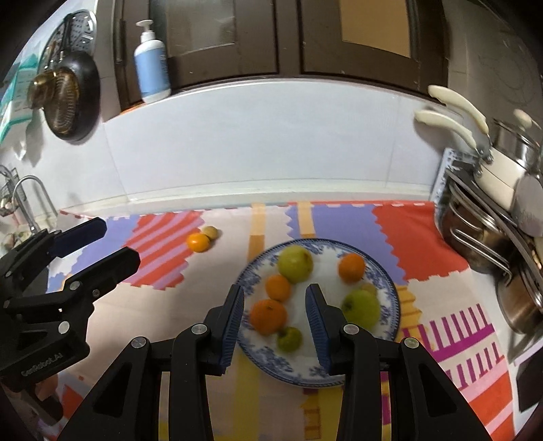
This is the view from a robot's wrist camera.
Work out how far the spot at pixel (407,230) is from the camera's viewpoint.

approx. 0.349 metres

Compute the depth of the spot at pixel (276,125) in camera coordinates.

approx. 0.319 metres

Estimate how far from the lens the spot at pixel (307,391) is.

approx. 0.171 metres

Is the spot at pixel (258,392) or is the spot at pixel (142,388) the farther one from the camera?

the spot at pixel (258,392)

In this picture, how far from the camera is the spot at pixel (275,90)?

approx. 0.278 metres

